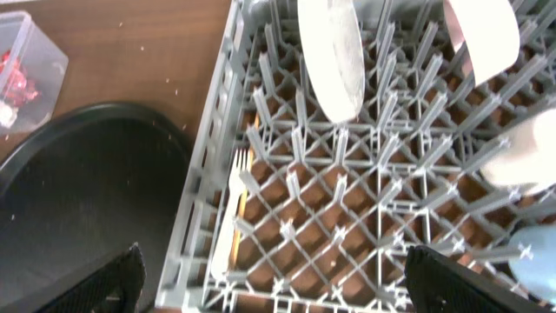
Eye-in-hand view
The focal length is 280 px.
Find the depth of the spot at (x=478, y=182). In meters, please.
0.351 m
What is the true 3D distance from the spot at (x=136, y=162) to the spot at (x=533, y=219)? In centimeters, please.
52.6 cm
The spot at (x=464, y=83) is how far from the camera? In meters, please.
0.366 m
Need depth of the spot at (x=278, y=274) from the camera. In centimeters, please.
34.1 cm
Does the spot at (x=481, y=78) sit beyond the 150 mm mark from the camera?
Yep
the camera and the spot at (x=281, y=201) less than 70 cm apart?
Yep
